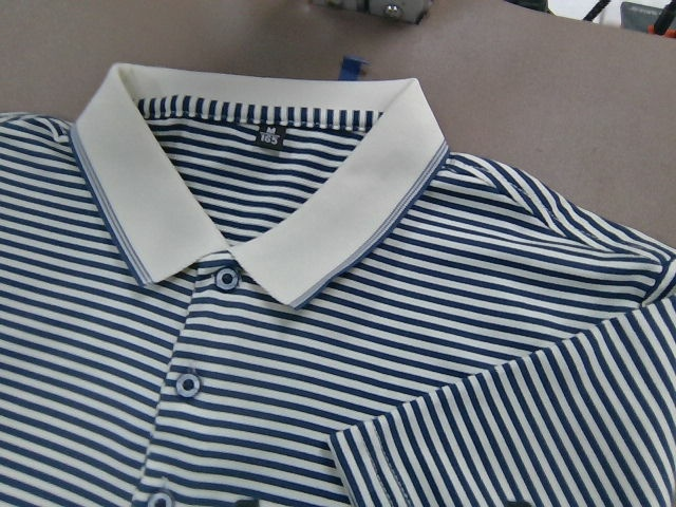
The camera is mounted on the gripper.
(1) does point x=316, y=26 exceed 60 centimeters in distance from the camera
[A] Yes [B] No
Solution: [B]
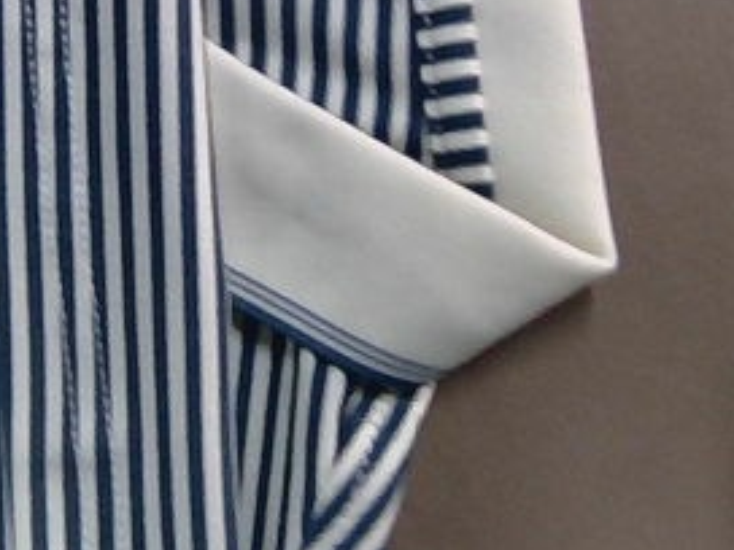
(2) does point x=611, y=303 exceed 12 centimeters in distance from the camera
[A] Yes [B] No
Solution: [A]
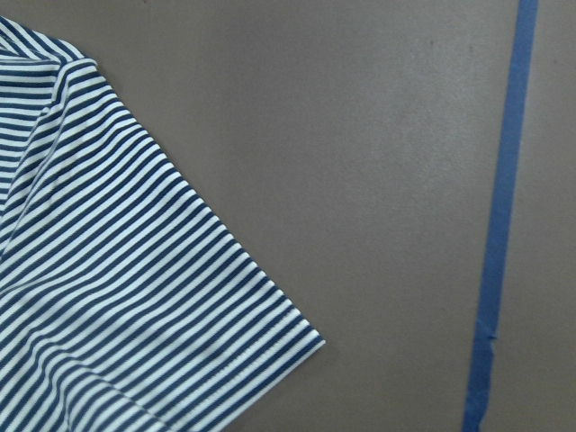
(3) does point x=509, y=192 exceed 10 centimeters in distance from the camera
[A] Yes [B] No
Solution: [A]
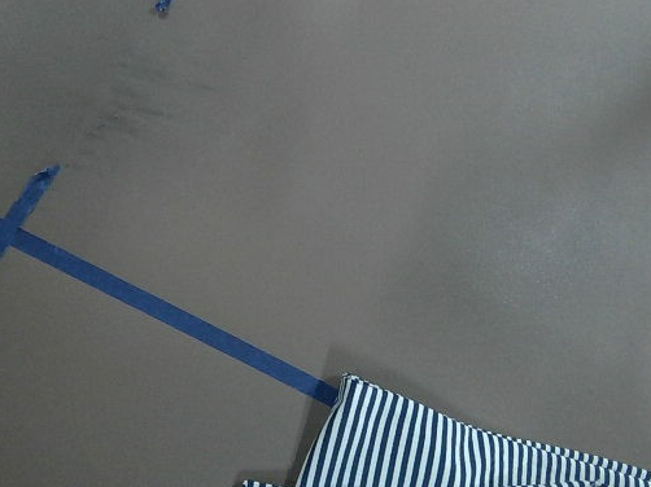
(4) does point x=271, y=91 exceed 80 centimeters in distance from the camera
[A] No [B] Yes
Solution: [A]
